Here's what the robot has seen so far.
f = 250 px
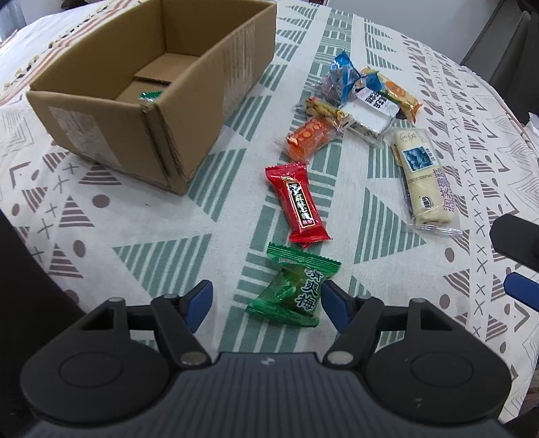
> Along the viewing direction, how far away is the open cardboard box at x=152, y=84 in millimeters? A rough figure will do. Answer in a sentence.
The open cardboard box at x=152, y=84 sits 229 millimeters from the camera.
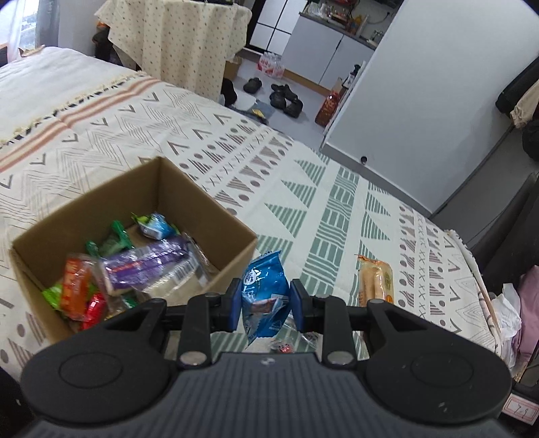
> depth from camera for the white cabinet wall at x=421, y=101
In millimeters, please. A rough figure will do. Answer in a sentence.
In this image, the depth of the white cabinet wall at x=421, y=101 is roughly 1083 millimeters.
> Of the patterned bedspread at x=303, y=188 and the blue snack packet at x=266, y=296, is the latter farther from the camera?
No.
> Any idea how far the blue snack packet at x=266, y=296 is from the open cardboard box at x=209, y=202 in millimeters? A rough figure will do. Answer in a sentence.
Taking depth into account, the blue snack packet at x=266, y=296 and the open cardboard box at x=209, y=202 are 140 millimeters apart.
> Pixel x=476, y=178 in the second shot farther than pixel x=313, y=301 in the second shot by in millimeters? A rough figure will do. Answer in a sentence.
The offset in depth of pixel x=476, y=178 in the second shot relative to pixel x=313, y=301 in the second shot is 1002 millimeters.
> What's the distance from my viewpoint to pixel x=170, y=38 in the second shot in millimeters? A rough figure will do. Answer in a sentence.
The estimated depth of pixel x=170, y=38 in the second shot from the camera is 579 millimeters.
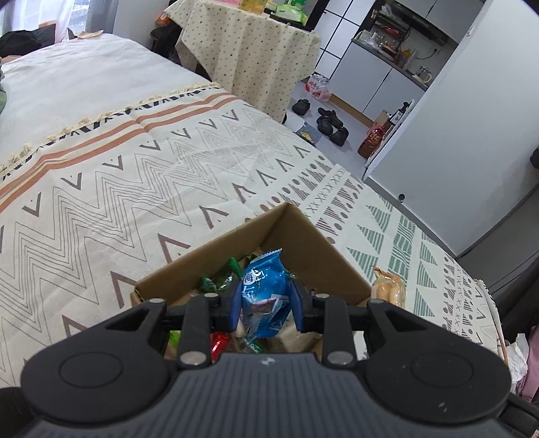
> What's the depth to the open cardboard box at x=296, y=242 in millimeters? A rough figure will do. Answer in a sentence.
The z-distance from the camera to the open cardboard box at x=296, y=242 is 297 millimeters.
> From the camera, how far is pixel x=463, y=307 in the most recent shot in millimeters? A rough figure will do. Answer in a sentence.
Pixel x=463, y=307 in the most recent shot is at a depth of 444 millimeters.
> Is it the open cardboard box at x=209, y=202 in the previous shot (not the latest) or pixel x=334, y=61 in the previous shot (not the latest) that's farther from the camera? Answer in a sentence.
Comparing the open cardboard box at x=209, y=202 in the previous shot (not the latest) with pixel x=334, y=61 in the previous shot (not the latest), the object at greater depth is pixel x=334, y=61 in the previous shot (not the latest).
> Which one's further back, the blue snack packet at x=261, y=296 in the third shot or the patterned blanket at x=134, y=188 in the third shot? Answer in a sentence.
When the blue snack packet at x=261, y=296 in the third shot and the patterned blanket at x=134, y=188 in the third shot are compared by camera distance, the farther is the patterned blanket.
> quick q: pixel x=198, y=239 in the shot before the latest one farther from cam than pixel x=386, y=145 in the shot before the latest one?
No.
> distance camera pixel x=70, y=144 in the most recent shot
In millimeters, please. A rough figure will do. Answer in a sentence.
The z-distance from the camera to pixel x=70, y=144 in the most recent shot is 324 millimeters.
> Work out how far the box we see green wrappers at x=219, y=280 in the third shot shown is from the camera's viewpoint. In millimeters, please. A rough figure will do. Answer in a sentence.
In camera coordinates, the box we see green wrappers at x=219, y=280 in the third shot shown has a depth of 266 millimeters.
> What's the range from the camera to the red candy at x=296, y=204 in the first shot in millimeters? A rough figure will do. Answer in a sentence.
Seen from the camera, the red candy at x=296, y=204 in the first shot lies at a depth of 183 millimeters.
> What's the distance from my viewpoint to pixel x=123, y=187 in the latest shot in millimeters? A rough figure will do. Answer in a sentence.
The estimated depth of pixel x=123, y=187 in the latest shot from the camera is 326 millimeters.
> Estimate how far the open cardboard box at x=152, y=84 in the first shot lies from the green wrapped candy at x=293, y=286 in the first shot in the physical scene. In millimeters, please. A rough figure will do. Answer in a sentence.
Between the green wrapped candy at x=293, y=286 in the first shot and the open cardboard box at x=152, y=84 in the first shot, the distance is 256 millimeters.
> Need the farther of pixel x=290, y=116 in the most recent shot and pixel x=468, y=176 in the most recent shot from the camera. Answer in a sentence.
Out of pixel x=290, y=116 in the most recent shot and pixel x=468, y=176 in the most recent shot, the one further from the camera is pixel x=290, y=116 in the most recent shot.
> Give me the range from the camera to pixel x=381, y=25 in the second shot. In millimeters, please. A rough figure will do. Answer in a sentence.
The distance from the camera to pixel x=381, y=25 in the second shot comes out to 1853 millimeters.
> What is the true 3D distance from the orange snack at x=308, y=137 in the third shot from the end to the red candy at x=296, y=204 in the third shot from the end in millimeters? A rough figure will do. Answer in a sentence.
A string stretched from the orange snack at x=308, y=137 in the third shot from the end to the red candy at x=296, y=204 in the third shot from the end would measure 64 millimeters.
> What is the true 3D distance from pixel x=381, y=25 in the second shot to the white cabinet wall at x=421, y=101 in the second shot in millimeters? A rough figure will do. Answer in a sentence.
Measured in 3D, the distance from pixel x=381, y=25 in the second shot to the white cabinet wall at x=421, y=101 in the second shot is 1710 millimeters.
